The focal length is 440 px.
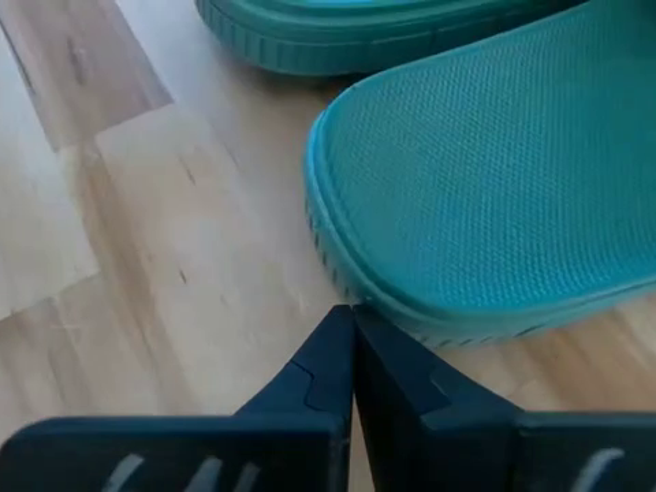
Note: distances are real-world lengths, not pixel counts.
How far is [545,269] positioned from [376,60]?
88 mm

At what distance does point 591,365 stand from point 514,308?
42mm

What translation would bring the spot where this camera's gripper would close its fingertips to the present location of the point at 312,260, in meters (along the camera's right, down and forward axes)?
(-0.012, -0.015, 0.026)

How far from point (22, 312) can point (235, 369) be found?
0.065 m

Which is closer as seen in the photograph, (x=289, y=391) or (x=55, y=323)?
(x=289, y=391)

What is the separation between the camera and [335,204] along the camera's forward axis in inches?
4.46

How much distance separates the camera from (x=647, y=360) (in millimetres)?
126

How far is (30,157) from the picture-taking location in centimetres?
14.8

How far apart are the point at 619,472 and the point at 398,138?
0.099 metres

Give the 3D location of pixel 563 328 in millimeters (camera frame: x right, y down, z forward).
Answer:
(68, 24, 129)

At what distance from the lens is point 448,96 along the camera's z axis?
12.8 cm

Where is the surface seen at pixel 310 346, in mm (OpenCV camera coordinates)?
(-3, 18, 80)

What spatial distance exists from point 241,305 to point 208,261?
0.018 m

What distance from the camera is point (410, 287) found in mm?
104

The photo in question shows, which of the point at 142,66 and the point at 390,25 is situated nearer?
the point at 390,25

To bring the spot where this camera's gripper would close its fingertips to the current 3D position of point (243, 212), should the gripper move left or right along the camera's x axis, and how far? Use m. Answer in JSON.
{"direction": "left", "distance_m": 0.034}

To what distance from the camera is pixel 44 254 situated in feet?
0.433

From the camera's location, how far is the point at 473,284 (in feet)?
0.344

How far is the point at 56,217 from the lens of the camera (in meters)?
0.138

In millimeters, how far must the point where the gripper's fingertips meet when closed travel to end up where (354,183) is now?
36

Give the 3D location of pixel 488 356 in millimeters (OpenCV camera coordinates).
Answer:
(45, 31, 125)

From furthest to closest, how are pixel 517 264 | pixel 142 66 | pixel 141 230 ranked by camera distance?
pixel 142 66 → pixel 141 230 → pixel 517 264

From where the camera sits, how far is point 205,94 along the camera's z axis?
163 mm

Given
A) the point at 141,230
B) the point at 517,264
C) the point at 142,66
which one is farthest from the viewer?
the point at 142,66

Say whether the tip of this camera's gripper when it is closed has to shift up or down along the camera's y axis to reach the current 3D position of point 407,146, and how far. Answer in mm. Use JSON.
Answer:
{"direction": "up", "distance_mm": 46}

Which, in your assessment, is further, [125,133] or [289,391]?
[125,133]
